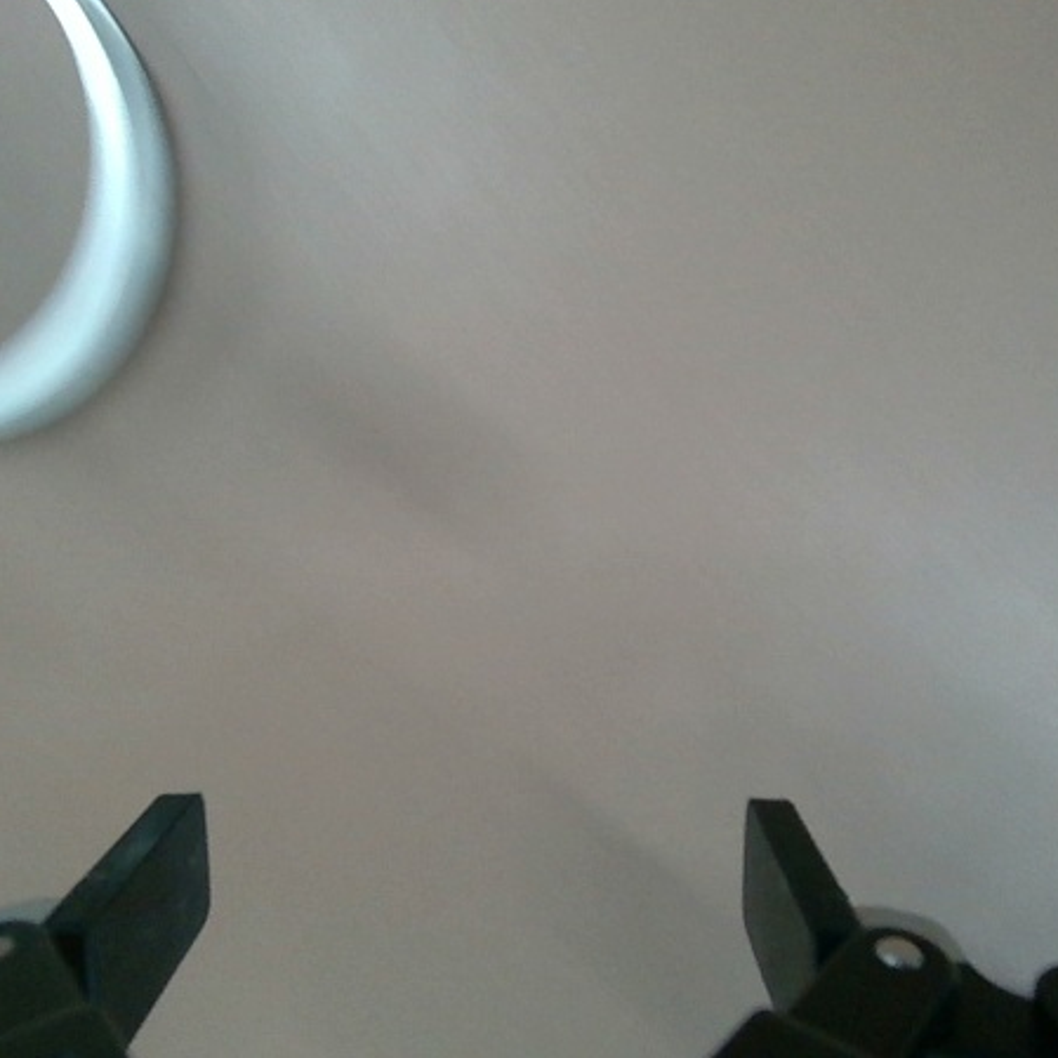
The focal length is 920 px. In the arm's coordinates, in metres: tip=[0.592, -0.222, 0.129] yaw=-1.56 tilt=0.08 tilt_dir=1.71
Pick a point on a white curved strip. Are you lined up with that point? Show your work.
White curved strip: at (83, 328)
Spot straight below the gripper: (533, 653)
Error right in the picture ≈ -0.132 m
Error up in the picture ≈ 0.105 m
Picture right, in the arm's axes = (cos(yaw), sin(yaw)) = (cos(-1.56), sin(-1.56)) = (0.011, -1.000)
Picture up, in the arm's axes = (-sin(yaw), cos(yaw)) = (1.000, 0.011)
Move = error right · picture right + error up · picture up = -0.132 · (0.011, -1.000) + 0.105 · (1.000, 0.011) = (0.104, 0.133) m
New position = tip + move = (0.592, -0.222) + (0.104, 0.133) = (0.696, -0.089) m
Length of the move = √(0.104² + 0.133²) = 0.169 m
Lined up (within 0.02 m)? 0.169 ≥ 0.02, so no
